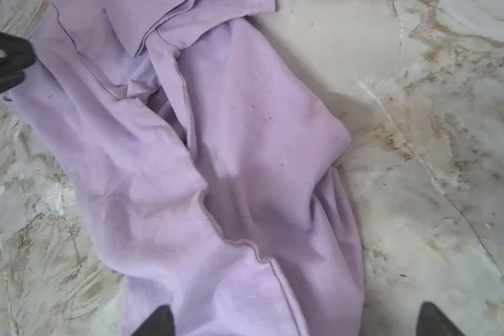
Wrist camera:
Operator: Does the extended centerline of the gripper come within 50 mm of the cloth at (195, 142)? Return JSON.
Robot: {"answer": false}
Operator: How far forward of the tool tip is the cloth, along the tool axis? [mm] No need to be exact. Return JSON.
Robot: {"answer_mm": 152}
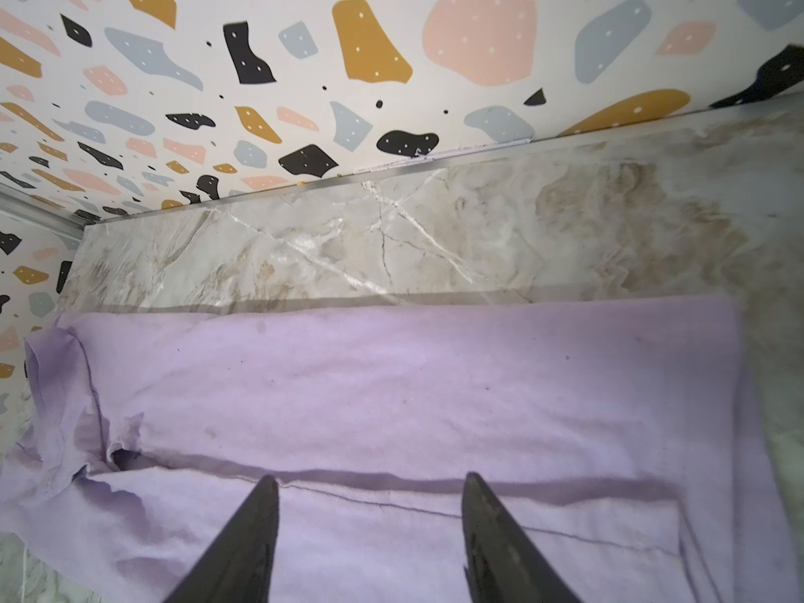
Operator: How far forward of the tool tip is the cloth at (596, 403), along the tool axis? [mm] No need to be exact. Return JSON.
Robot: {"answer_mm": 55}
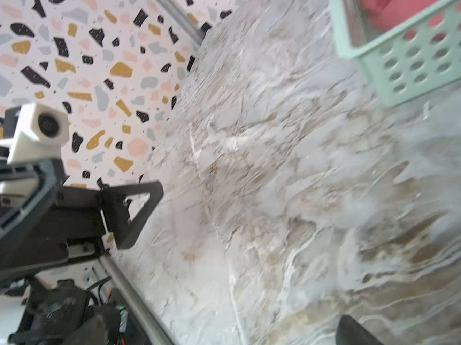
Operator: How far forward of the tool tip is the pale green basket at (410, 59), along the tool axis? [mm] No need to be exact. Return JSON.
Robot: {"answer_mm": 148}
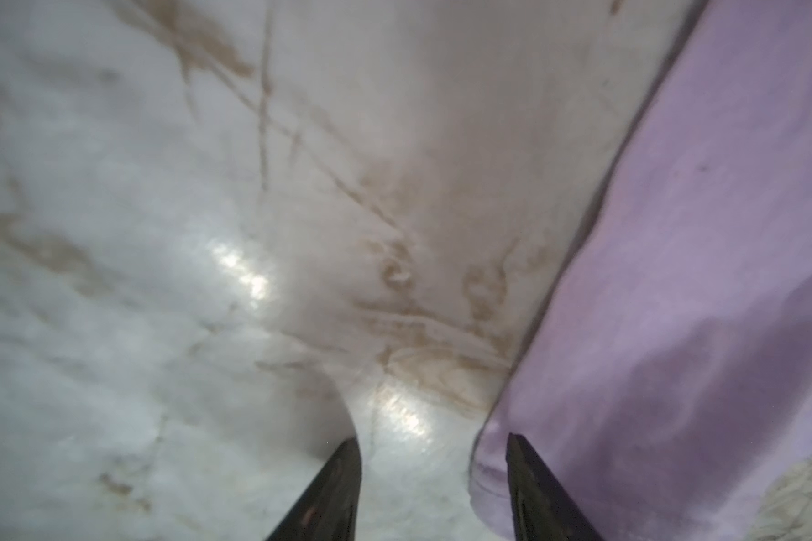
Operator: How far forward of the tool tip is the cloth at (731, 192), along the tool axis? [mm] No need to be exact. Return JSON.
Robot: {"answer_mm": 31}
